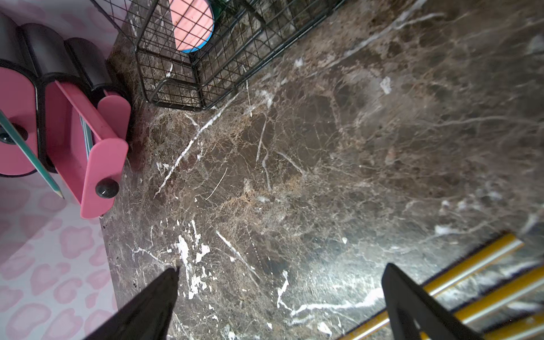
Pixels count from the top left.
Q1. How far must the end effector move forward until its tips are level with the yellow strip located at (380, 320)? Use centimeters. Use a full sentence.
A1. To be level with the yellow strip located at (380, 320), the gripper must still advance 2.6 cm.

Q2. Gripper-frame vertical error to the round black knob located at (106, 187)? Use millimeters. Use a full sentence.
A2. The up/down move of the end effector in its own frame that lines it up with the round black knob located at (106, 187) is 73 mm down.

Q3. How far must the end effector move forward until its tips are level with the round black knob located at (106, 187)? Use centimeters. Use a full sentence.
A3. To be level with the round black knob located at (106, 187), the gripper must still advance 20.2 cm.

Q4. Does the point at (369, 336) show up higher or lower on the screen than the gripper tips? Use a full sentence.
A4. The point at (369, 336) is lower in the picture.

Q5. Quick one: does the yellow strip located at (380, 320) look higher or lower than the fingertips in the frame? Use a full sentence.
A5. The yellow strip located at (380, 320) is lower in the frame.

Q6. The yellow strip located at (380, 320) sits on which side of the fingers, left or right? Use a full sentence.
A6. Relative to the gripper, the yellow strip located at (380, 320) is on the right.

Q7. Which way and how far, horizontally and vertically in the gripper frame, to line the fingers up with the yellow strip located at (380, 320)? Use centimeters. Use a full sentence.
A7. Aligning the claw with the yellow strip located at (380, 320) in the tool frame takes 8.5 cm to the right and 8.2 cm down.

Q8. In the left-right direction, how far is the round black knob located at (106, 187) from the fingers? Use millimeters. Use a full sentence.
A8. For the fingers to line up with the round black knob located at (106, 187), the hand should shift 271 mm to the left.

